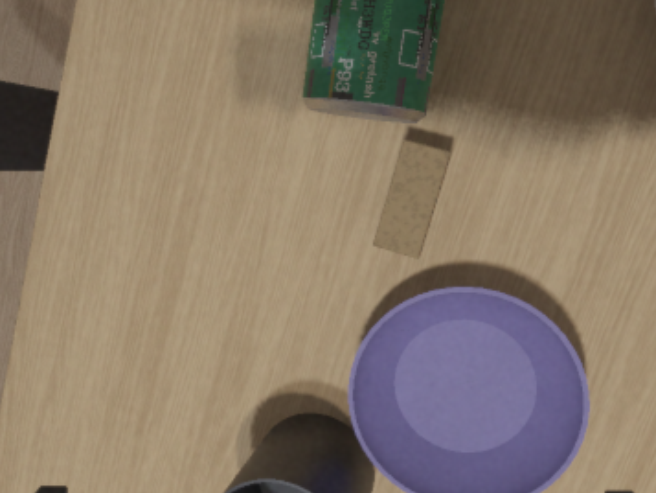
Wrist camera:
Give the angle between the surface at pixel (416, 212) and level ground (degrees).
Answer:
0
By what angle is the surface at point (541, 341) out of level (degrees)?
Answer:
50
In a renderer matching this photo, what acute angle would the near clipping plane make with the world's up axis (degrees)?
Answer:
77
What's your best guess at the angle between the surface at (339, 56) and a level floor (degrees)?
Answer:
20
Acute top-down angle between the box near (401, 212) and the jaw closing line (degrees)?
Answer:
76
